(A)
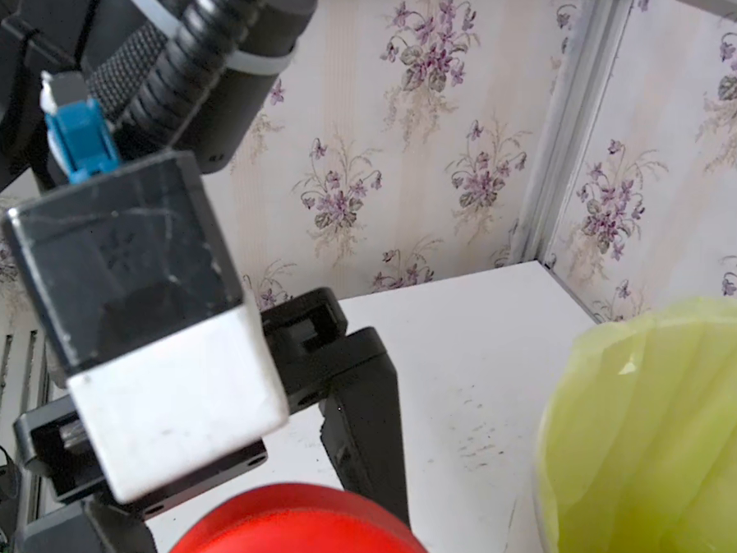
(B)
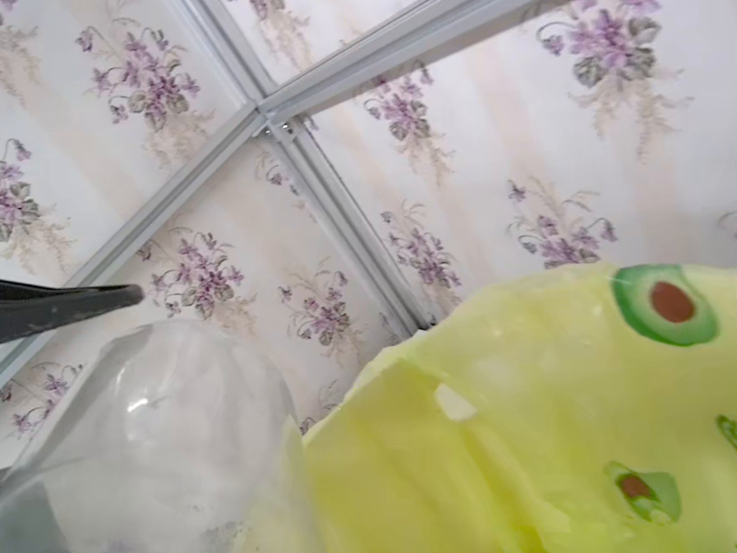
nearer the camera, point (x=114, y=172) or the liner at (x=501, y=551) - The liner at (x=501, y=551).
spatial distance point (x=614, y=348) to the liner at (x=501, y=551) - 139 mm.
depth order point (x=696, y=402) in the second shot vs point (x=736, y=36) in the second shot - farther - Point (x=736, y=36) in the second shot.
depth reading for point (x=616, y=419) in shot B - 267 mm.
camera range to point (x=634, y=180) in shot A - 749 mm.
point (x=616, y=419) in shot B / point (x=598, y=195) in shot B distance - 318 mm.
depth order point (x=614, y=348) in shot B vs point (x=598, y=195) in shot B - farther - Point (x=598, y=195) in shot B.
